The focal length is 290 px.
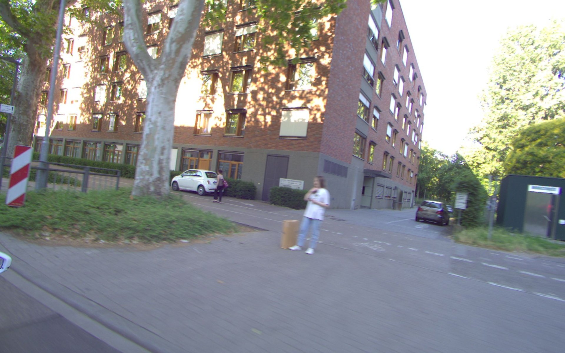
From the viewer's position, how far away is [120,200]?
6888 mm

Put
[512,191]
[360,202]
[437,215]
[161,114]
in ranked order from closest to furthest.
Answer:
[161,114] < [512,191] < [437,215] < [360,202]

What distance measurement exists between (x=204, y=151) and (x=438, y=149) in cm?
6496

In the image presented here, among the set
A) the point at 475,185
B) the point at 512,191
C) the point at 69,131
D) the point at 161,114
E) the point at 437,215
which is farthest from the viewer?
the point at 69,131

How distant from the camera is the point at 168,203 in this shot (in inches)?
288

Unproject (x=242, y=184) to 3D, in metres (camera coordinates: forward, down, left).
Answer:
(18.25, -0.01, 2.57)

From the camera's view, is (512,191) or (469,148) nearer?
(512,191)

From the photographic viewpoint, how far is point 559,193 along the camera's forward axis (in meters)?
13.6

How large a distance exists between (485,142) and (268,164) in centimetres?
5184

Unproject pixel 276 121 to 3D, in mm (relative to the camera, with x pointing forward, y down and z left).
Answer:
(19190, -4002, 511)

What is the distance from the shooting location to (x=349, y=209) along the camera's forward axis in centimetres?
2315

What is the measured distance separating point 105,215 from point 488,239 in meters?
12.3

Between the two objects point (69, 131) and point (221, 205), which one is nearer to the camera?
point (221, 205)

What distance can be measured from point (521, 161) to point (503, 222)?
20591 millimetres

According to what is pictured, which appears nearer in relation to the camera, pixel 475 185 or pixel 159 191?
pixel 159 191

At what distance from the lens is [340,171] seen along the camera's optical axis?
2079cm

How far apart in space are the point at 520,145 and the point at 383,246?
3328 cm

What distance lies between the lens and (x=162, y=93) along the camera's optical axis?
288 inches

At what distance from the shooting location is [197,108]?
2325 centimetres

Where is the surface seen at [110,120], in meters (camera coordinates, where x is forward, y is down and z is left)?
(30.42, -6.41, 18.15)

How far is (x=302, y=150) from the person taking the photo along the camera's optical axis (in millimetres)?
18042

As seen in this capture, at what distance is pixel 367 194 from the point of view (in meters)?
29.2

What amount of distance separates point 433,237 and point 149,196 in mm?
10174
